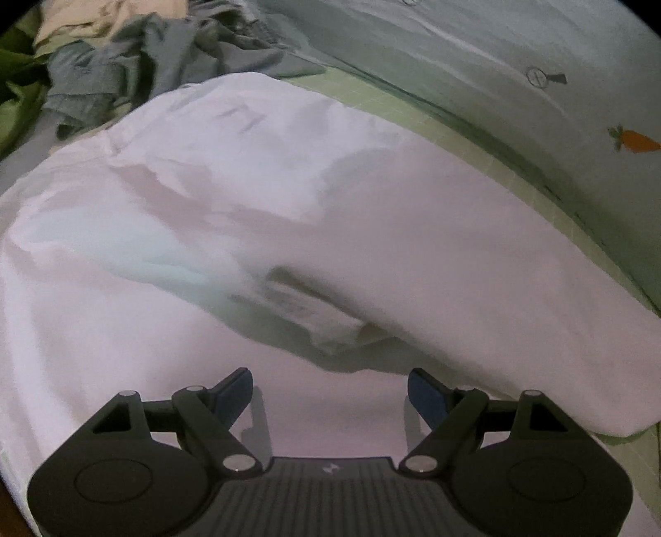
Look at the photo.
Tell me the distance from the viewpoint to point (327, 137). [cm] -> Point (327, 137) sits about 31.9 centimetres away.
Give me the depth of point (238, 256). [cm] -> It's about 16.5 centimetres away.
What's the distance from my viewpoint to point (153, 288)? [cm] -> Roughly 19.9 centimetres.
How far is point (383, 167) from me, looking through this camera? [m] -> It's roughly 0.308 metres from the lens.
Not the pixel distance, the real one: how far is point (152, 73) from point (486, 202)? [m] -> Around 0.460 metres, point to point.
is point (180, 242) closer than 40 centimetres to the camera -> yes
